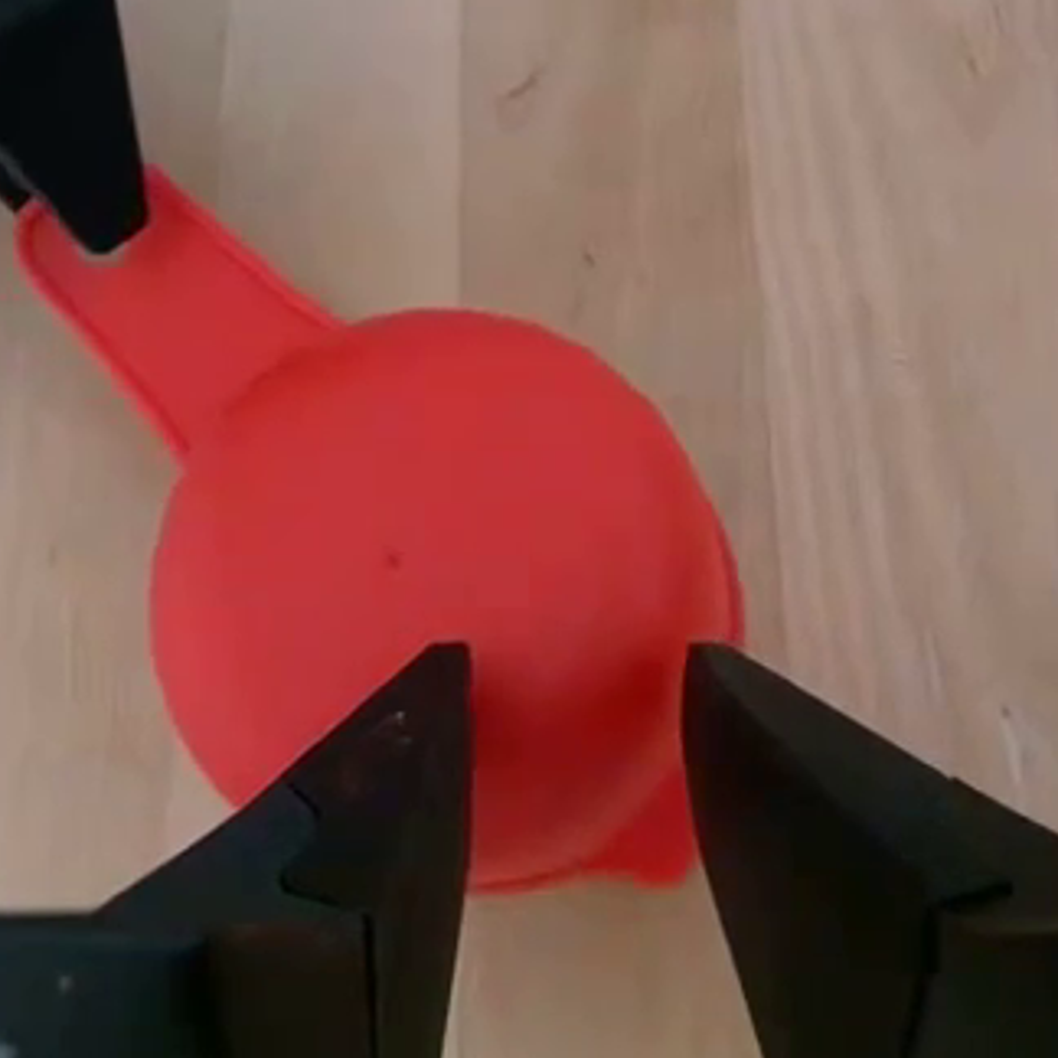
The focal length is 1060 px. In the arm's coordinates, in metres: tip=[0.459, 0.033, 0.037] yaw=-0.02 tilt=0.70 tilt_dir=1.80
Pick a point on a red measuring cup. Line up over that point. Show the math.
Red measuring cup: pixel (435, 494)
Spot straight below the gripper: (582, 710)
Offset right in the image ≈ -0.014 m
Offset up in the image ≈ 0.024 m
Image right, in the arm's axes = (cos(yaw), sin(yaw)) = (cos(-0.02), sin(-0.02)) = (1.000, -0.020)
Image up, in the arm's axes = (-sin(yaw), cos(yaw)) = (0.020, 1.000)
Move = offset right · image right + offset up · image up = -0.014 · (1.000, -0.020) + 0.024 · (0.020, 1.000) = (-0.014, 0.024) m
Goal = tip + move = (0.459, 0.033) + (-0.014, 0.024) = (0.445, 0.057) m
Distance to move = √((-0.014)² + 0.024²) = 0.028 m
Already lined up (within 0.02 m)? 0.028 ≥ 0.02, so no
